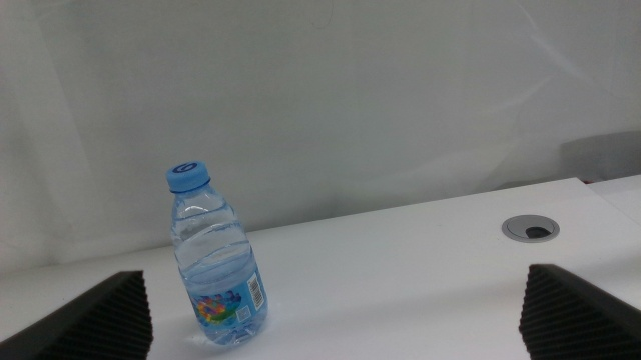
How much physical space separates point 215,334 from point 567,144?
521 millimetres

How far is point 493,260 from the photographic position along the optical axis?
452 mm

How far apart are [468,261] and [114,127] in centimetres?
42.8

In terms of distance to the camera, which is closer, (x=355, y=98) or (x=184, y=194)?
(x=184, y=194)

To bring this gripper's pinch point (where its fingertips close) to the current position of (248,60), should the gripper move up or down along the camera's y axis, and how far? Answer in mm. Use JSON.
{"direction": "up", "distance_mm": 174}

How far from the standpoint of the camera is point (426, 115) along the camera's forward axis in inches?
22.67

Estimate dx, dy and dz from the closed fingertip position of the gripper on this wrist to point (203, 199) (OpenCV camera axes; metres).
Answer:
(-0.096, -0.018, 0.245)

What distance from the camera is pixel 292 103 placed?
1.808ft

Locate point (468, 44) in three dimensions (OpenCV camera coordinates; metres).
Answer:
(0.185, -0.166, 0.546)

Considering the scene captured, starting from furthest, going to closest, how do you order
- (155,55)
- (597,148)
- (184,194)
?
1. (597,148)
2. (155,55)
3. (184,194)

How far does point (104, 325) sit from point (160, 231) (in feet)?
1.756

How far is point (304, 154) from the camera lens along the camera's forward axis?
22.84 inches

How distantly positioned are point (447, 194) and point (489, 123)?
4.30 inches

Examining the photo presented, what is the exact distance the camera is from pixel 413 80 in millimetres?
554

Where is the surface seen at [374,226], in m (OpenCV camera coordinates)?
(0.074, 0.054, 0.558)

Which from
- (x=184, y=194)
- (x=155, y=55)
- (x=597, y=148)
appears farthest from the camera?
(x=597, y=148)

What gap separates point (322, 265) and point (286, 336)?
110 mm

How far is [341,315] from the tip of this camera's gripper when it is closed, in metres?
0.312

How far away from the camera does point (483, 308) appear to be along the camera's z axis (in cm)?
39.2

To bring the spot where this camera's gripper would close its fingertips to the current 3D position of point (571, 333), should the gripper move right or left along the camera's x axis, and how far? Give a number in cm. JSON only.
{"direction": "right", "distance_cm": 4.8}

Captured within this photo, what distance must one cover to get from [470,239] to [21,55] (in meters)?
0.532

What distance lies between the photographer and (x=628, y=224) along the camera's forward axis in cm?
46.5

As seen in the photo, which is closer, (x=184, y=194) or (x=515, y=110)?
(x=184, y=194)

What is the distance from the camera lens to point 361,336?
38.7 centimetres

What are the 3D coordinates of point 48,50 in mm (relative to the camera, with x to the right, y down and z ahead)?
(-292, -145, 499)

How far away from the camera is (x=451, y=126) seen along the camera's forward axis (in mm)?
587
